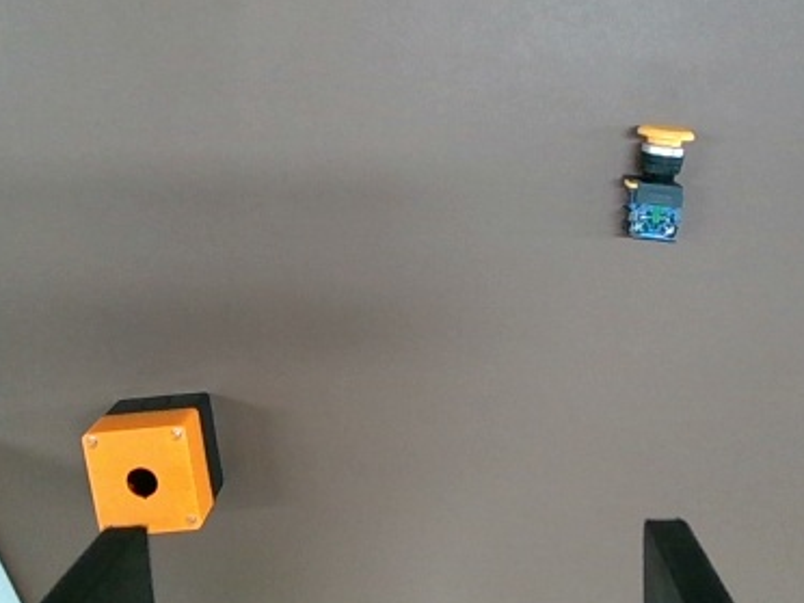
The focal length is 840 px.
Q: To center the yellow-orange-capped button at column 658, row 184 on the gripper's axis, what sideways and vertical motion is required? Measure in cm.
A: right 15.6, up 4.5
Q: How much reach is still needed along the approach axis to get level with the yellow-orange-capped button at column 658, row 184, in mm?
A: 417
